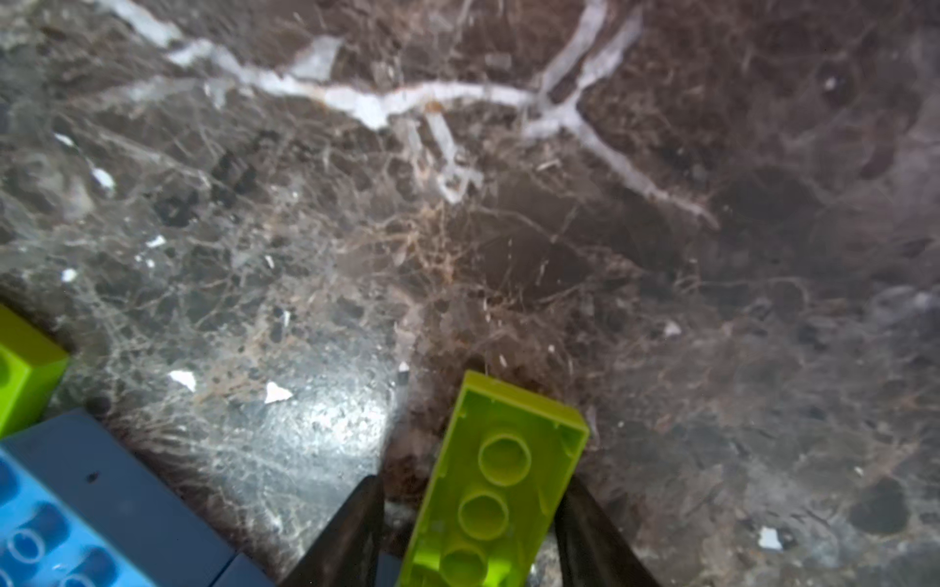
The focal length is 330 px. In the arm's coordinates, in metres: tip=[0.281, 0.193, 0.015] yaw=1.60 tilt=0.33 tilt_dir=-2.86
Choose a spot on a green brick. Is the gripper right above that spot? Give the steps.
Green brick: pixel (517, 437)
Spot straight below the gripper: (462, 492)
Gap right in the picture ≈ 0.014 m
Gap up in the picture ≈ 0.022 m
Picture right, in the arm's axes = (cos(yaw), sin(yaw)) = (cos(1.60), sin(1.60)) = (-0.029, 1.000)
Picture up, in the arm's axes = (-sin(yaw), cos(yaw)) = (-1.000, -0.029)
Move = gap right × picture right + gap up × picture up = 0.014 × (-0.029, 1.000) + 0.022 × (-1.000, -0.029) = (-0.022, 0.013) m
New position = tip + move = (0.281, 0.193) + (-0.022, 0.013) = (0.259, 0.206) m
Distance to move = √((-0.022)² + 0.013²) = 0.026 m
Lined up (within 0.02 m)? 0.026 ≥ 0.02, so no
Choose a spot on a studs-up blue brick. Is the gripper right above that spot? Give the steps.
Studs-up blue brick: pixel (96, 527)
Spot straight below the gripper: (462, 492)
Gap right in the picture ≈ -0.097 m
Gap up in the picture ≈ -0.003 m
Picture right, in the arm's axes = (cos(yaw), sin(yaw)) = (cos(1.60), sin(1.60)) = (-0.029, 1.000)
Picture up, in the arm's axes = (-sin(yaw), cos(yaw)) = (-1.000, -0.029)
Move = gap right × picture right + gap up × picture up = -0.097 × (-0.029, 1.000) + (-0.003) × (-1.000, -0.029) = (0.006, -0.097) m
New position = tip + move = (0.281, 0.193) + (0.006, -0.097) = (0.287, 0.096) m
Distance to move = √(0.006² + (-0.097)²) = 0.097 m
Lined up (within 0.02 m)? 0.097 ≥ 0.02, so no
